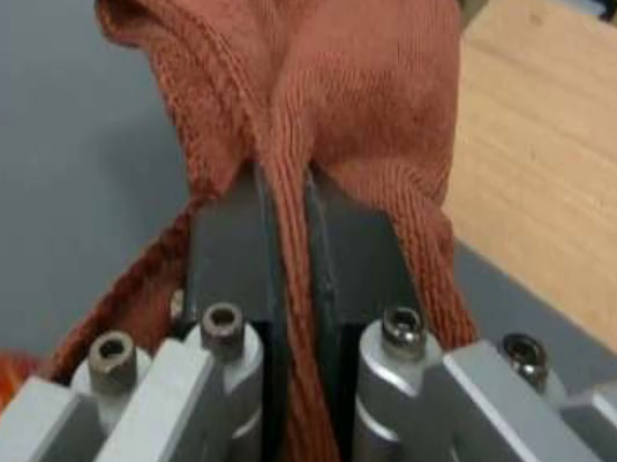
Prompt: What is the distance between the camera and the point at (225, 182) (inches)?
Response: Approximately 5.4 in

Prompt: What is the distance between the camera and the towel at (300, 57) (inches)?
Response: Approximately 6.1 in

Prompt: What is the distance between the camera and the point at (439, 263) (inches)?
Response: Approximately 5.2 in

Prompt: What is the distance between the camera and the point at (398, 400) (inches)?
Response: Approximately 3.4 in

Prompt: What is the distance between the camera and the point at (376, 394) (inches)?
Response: Approximately 3.5 in

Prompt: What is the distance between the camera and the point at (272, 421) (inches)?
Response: Approximately 3.8 in

